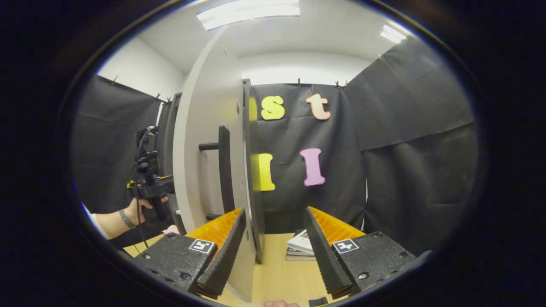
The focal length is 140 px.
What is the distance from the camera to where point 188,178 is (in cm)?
14.0

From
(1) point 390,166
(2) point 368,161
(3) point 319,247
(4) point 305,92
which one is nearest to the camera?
(3) point 319,247

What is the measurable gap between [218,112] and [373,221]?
1.20 meters

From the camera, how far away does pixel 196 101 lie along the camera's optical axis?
15.9cm

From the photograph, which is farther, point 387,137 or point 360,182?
point 360,182

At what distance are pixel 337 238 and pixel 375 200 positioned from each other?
101.7cm

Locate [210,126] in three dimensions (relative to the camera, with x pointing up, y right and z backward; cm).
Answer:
(5.9, -10.9, -21.2)

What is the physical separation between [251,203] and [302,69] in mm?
1544

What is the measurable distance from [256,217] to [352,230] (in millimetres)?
416

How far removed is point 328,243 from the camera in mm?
72

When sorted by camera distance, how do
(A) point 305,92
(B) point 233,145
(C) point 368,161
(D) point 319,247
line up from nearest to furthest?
(D) point 319,247, (B) point 233,145, (C) point 368,161, (A) point 305,92

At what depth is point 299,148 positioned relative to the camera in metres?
0.97

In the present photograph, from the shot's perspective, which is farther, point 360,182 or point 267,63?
point 267,63

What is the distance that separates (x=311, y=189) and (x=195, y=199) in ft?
2.87

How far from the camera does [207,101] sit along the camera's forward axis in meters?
0.20

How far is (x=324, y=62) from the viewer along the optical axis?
1216 mm

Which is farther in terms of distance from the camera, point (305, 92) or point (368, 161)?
point (305, 92)

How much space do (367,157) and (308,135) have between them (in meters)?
0.51

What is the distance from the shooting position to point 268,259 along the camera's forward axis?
51.7cm

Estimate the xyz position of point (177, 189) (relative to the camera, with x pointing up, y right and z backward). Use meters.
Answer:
(-0.045, -0.116, -0.130)

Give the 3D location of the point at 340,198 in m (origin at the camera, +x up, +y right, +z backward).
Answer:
(-0.355, 0.496, -0.885)

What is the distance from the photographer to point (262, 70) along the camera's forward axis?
1.22 m

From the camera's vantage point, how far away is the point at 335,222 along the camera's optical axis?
0.331 feet
